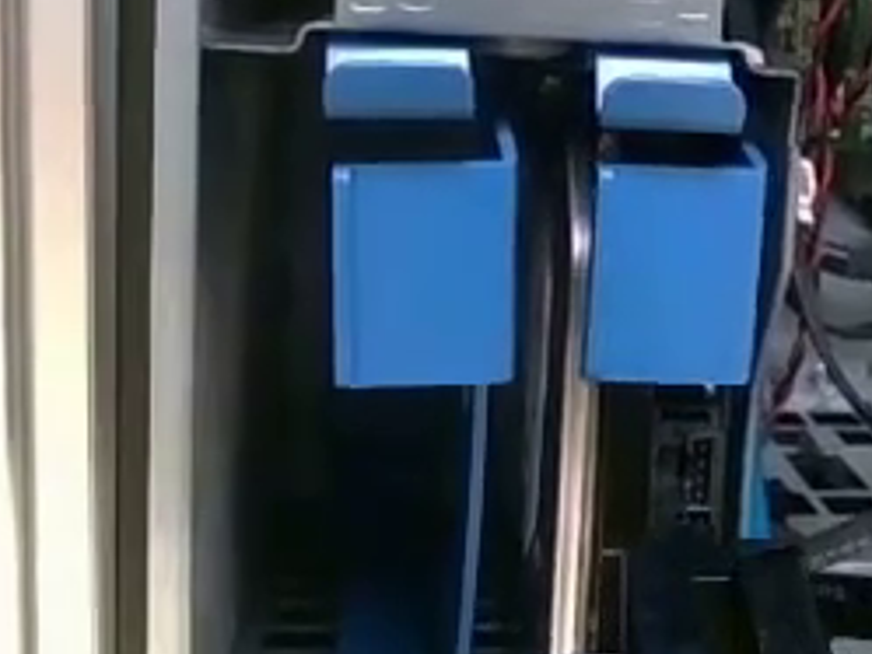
Measured from the camera, the blue-framed silver disk is 0.163 m away.
The depth of the black connector is 0.173 m.
The overall length of the blue-framed silver disk works out to 0.038 m.
The blue-framed silver disk is approximately 0.020 m in width.
The direct distance between the black connector at (x=674, y=480) and the blue-framed silver disk at (x=674, y=264) works out to 0.029 m.
